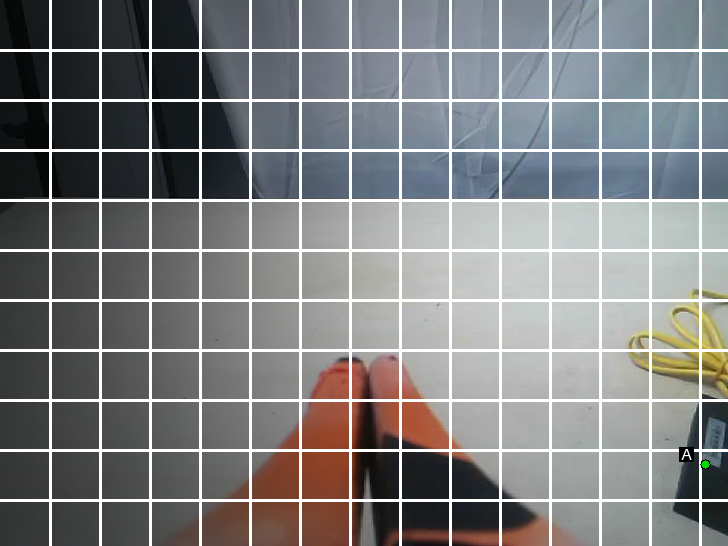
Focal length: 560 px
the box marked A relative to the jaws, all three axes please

The box marked A is 18 centimetres right, 14 centimetres down and 14 centimetres forward.

